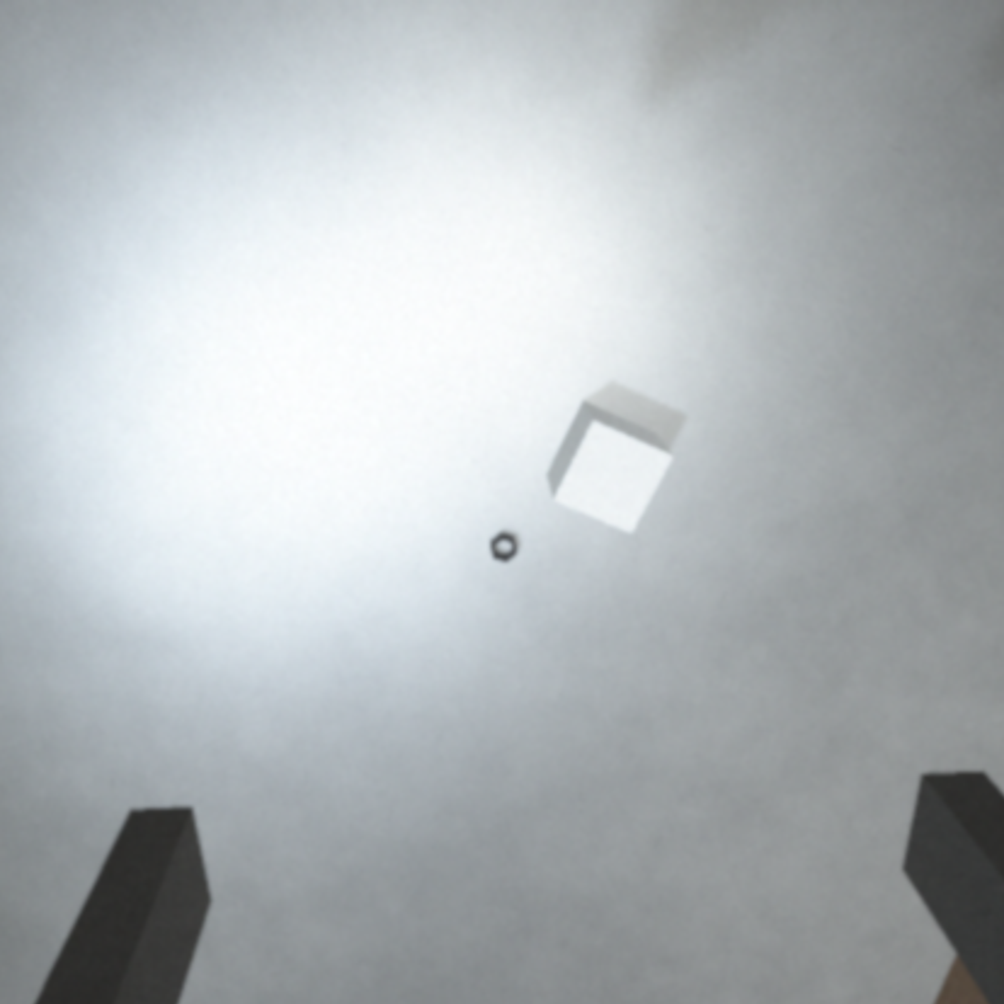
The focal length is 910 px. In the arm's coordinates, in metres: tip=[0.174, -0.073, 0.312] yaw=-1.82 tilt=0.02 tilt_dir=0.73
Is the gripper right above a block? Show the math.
Block: pixel (607, 466)
Going straight down, the gripper lands at: (487, 356)
Offset right in the picture ≈ 0.051 m
Offset up in the picture ≈ -0.044 m
Picture right, in the arm's axes = (cos(yaw), sin(yaw)) = (cos(-1.82), sin(-1.82)) = (-0.247, -0.969)
Picture up, in the arm's axes = (-sin(yaw), cos(yaw)) = (0.969, -0.247)
Move = offset right × picture right + offset up × picture up = 0.051 × (-0.247, -0.969) + (-0.044) × (0.969, -0.247) = (-0.055, -0.039) m
Goal = tip + move = (0.174, -0.073) + (-0.055, -0.039) = (0.119, -0.112) m
Length of the move = √((-0.055)² + (-0.039)²) = 0.067 m
Lined up (within 0.02 m)? 0.067 ≥ 0.02, so no
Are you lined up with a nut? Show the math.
Nut: pixel (503, 556)
Going straight down, the gripper lands at: (487, 356)
Offset right in the picture ≈ 0.006 m
Offset up in the picture ≈ -0.099 m
Picture right, in the arm's axes = (cos(yaw), sin(yaw)) = (cos(-1.82), sin(-1.82)) = (-0.247, -0.969)
Picture up, in the arm's axes = (-sin(yaw), cos(yaw)) = (0.969, -0.247)
Move = offset right × picture right + offset up × picture up = 0.006 × (-0.247, -0.969) + (-0.099) × (0.969, -0.247) = (-0.097, 0.019) m
Goal = tip + move = (0.174, -0.073) + (-0.097, 0.019) = (0.077, -0.054) m
Length of the move = √((-0.097)² + 0.019²) = 0.099 m
Lined up (within 0.02 m)? 0.099 ≥ 0.02, so no
